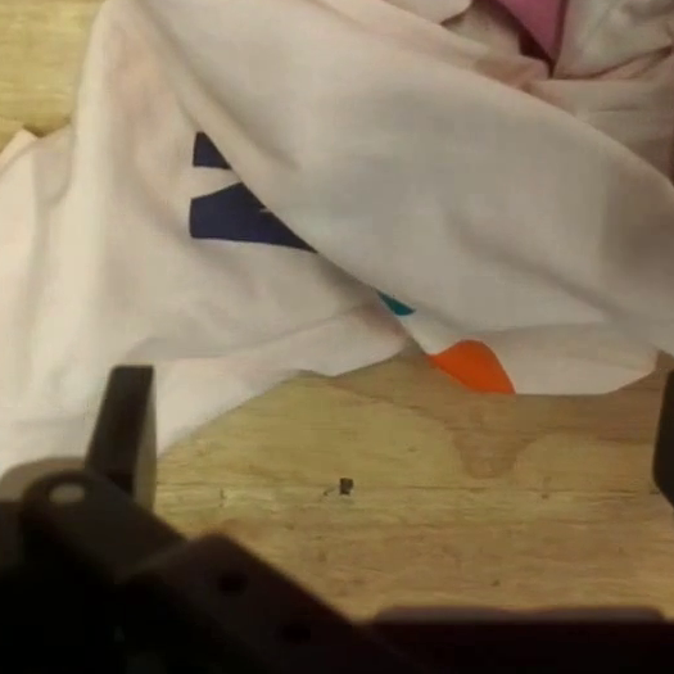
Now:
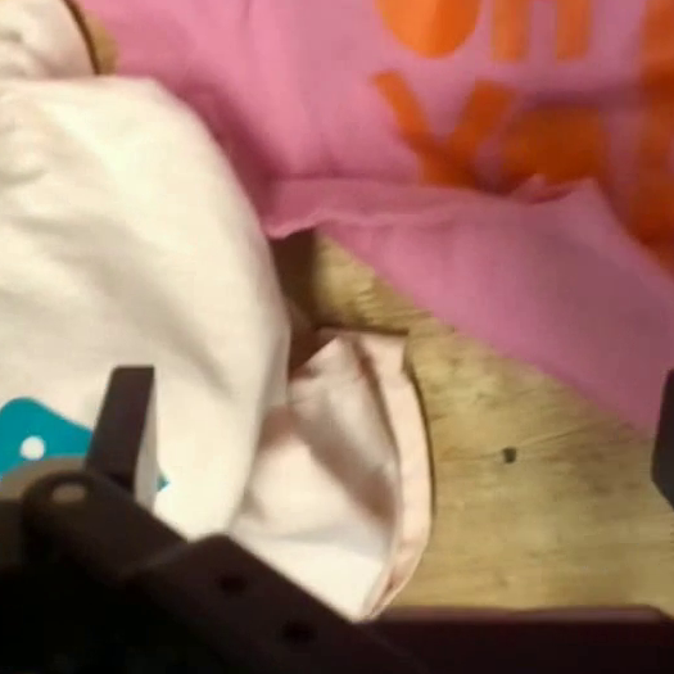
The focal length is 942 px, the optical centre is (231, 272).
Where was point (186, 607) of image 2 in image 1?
on the gripper
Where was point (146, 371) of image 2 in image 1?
on the gripper
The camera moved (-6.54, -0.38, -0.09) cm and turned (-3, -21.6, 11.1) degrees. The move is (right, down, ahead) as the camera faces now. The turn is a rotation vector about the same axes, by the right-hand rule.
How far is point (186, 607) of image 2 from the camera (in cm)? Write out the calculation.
Same point in image 1: it moves with the camera, so can't triangulate
Depth by eye ≈ 8.8 cm
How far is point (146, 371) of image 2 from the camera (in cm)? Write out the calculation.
Same point in image 1: it moves with the camera, so can't triangulate
Depth by eye ≈ 15.3 cm
